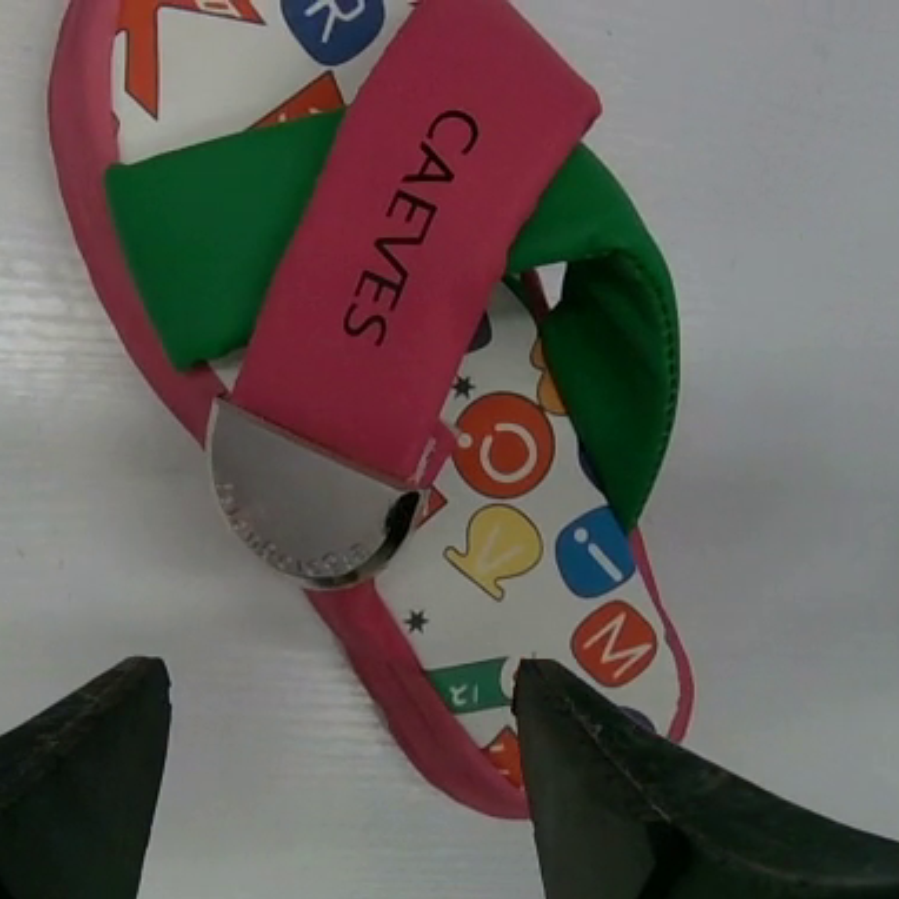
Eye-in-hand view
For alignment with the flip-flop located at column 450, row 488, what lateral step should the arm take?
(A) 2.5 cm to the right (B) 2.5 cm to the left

A

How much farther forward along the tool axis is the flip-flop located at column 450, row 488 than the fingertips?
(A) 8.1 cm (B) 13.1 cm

A

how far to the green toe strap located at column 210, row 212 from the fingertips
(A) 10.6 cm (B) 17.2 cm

A

